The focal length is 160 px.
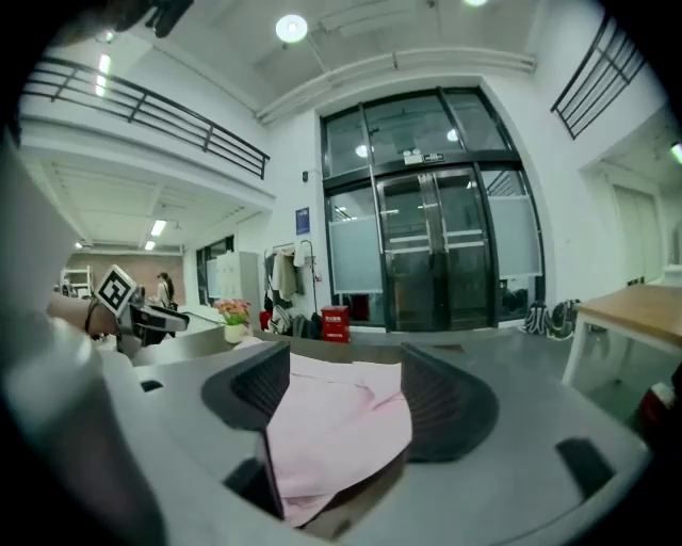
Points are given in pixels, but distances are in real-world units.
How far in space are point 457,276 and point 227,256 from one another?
413.8 cm

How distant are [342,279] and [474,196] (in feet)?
8.271

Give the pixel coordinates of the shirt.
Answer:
(336,426)

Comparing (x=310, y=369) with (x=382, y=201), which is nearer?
(x=310, y=369)

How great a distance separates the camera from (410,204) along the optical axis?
2.275m

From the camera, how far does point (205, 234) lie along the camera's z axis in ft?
13.846

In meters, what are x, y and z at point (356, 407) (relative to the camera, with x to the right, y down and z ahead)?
(0.026, 0.275, 0.254)

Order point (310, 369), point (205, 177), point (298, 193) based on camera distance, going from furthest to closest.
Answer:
1. point (298, 193)
2. point (205, 177)
3. point (310, 369)

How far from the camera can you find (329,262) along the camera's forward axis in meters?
2.836

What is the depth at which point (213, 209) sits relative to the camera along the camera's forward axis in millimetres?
2954

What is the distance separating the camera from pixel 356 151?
8.729 feet

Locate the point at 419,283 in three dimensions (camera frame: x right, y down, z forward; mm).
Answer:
(1130, 237, 2251)

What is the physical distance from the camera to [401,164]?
2.225m

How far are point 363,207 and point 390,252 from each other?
89.1 cm

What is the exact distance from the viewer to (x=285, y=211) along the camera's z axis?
9.290ft

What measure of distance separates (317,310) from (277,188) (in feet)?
8.194

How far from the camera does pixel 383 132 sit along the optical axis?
244.7cm

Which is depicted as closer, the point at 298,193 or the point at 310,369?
the point at 310,369
